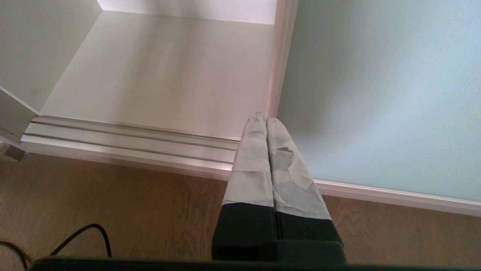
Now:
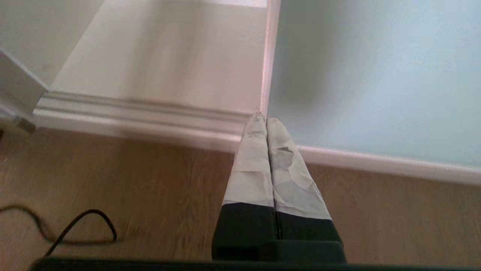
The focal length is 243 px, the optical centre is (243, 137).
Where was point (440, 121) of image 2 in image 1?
[458, 163]
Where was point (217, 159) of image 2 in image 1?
[215, 189]
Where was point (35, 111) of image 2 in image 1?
[23, 137]
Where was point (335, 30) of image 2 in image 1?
[347, 81]
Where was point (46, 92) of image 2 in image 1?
[35, 117]
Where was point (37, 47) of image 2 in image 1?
[25, 71]
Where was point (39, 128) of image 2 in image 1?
[28, 154]
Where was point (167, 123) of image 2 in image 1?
[162, 152]
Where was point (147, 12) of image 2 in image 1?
[143, 28]
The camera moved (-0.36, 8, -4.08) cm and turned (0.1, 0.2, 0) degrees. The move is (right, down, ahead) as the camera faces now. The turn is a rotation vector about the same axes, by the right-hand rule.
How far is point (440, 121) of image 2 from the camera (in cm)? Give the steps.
Same point in image 1: (458, 163)
Lens distortion: small
Corrected for the turn = (458, 163) rotated by (-0.1, -0.2, 0) degrees = (457, 163)
Parallax in y = 163 − 121 = 42 px
Pixels from centre = 163 − 137 = 26 px
Depth = (focal length × move down − pixels from centre × move ahead) / parallax = (243 × 8 − 26 × (-4.08)) / 42 = (1944 − (-106.08)) / 42 = 2050.08 / 42 = 48.8 cm
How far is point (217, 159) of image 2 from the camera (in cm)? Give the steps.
Same point in image 1: (215, 189)
Lens distortion: small
Corrected for the turn = (215, 189) rotated by (-0.1, -0.2, 0) degrees = (214, 189)
Parallax in y = 189 − 159 = 30 px
Pixels from centre = 189 − 137 = 52 px
Depth = (focal length × move down − pixels from centre × move ahead) / parallax = (243 × 8 − 52 × (-4.08)) / 30 = (1944 − (-212.16)) / 30 = 2156.16 / 30 = 71.9 cm
